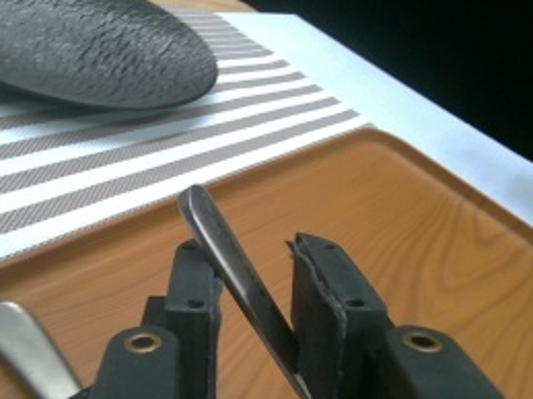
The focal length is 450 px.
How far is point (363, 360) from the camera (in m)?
0.076
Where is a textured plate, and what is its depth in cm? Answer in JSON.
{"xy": [105, 54], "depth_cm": 31.6}
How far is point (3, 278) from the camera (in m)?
0.159
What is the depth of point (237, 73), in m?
0.391
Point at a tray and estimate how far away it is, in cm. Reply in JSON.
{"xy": [470, 274], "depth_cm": 27.5}
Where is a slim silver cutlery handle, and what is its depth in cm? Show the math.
Pixel: (7, 325)
Edge pixels: (11, 366), (47, 332)
Span in pixels = √((47 − 11)² + (366 − 332)²) = 50 px
True span ≈ 1.5 cm
Distance = focal length × true span ÷ span in pixels = 450 × 1.5 ÷ 50 = 13.5 cm
